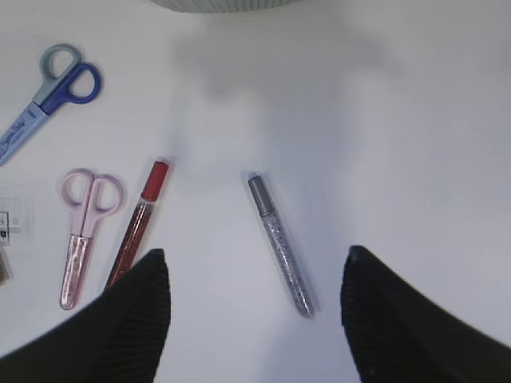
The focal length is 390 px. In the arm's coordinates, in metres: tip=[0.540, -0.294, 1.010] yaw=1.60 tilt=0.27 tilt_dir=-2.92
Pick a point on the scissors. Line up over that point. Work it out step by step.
Scissors: at (53, 93)
Spot straight below the gripper: (261, 165)
Error right in the image ≈ -0.172 m
Error up in the image ≈ 0.058 m
Image right, in the arm's axes = (cos(yaw), sin(yaw)) = (cos(1.60), sin(1.60)) = (-0.029, 1.000)
Image up, in the arm's axes = (-sin(yaw), cos(yaw)) = (-1.000, -0.029)
Move = error right × image right + error up × image up = -0.172 × (-0.029, 1.000) + 0.058 × (-1.000, -0.029) = (-0.053, -0.174) m
Goal = tip + move = (0.540, -0.294) + (-0.053, -0.174) = (0.487, -0.468) m
Distance to move = √((-0.053)² + (-0.174)²) = 0.182 m
Lined up before the move (within 0.02 m)? 0.182 ≥ 0.02, so no
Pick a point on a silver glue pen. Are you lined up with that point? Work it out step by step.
Silver glue pen: at (277, 237)
Spot straight below the gripper: (261, 165)
Error right in the image ≈ 0.014 m
Error up in the image ≈ -0.059 m
Image right, in the arm's axes = (cos(yaw), sin(yaw)) = (cos(1.60), sin(1.60)) = (-0.029, 1.000)
Image up, in the arm's axes = (-sin(yaw), cos(yaw)) = (-1.000, -0.029)
Move = error right × image right + error up × image up = 0.014 × (-0.029, 1.000) + (-0.059) × (-1.000, -0.029) = (0.059, 0.016) m
Goal = tip + move = (0.540, -0.294) + (0.059, 0.016) = (0.599, -0.278) m
Distance to move = √(0.059² + 0.016²) = 0.061 m
Lined up (within 0.02 m)? 0.061 ≥ 0.02, so no
